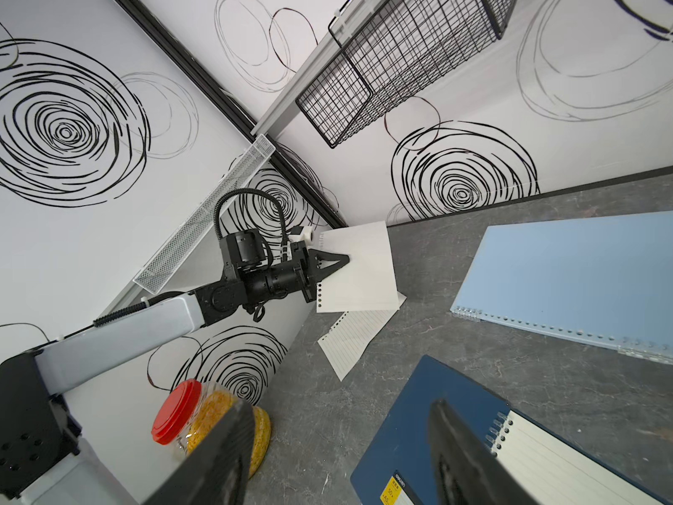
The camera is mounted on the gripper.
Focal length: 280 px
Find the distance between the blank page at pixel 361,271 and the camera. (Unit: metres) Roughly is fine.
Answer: 0.52 metres
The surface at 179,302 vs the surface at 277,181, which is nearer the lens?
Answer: the surface at 179,302
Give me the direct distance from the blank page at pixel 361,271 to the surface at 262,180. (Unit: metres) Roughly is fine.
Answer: 0.48 metres
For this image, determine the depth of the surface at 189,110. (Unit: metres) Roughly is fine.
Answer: 0.75 metres
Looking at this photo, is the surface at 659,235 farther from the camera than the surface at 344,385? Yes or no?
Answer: no
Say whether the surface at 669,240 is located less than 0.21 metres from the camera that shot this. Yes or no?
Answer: no
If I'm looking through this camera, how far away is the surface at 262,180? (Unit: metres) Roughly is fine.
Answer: 0.85 metres
